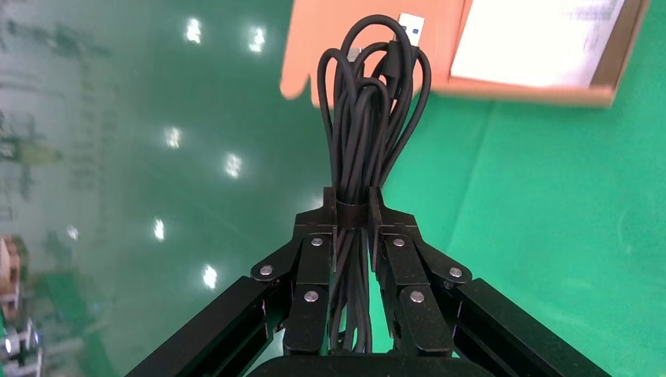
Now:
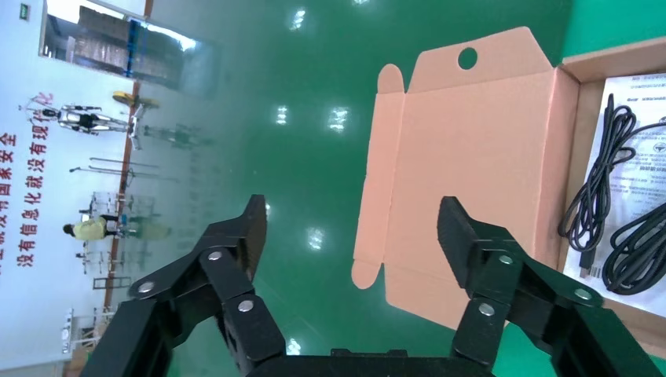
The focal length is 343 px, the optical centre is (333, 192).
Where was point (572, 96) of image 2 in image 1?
out of view
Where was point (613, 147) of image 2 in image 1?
out of view
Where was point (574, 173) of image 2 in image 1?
out of view
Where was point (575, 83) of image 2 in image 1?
out of view
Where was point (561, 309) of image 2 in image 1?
on the gripper
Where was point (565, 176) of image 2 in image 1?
out of view
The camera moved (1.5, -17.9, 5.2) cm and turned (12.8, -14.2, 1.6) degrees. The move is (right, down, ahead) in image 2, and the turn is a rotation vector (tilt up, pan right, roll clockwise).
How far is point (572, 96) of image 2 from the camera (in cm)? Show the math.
Same point in image 1: out of view, so can't triangulate
Estimated depth ≈ 32.7 cm
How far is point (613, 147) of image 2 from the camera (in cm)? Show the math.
Same point in image 1: out of view, so can't triangulate
Estimated depth ≈ 29.8 cm
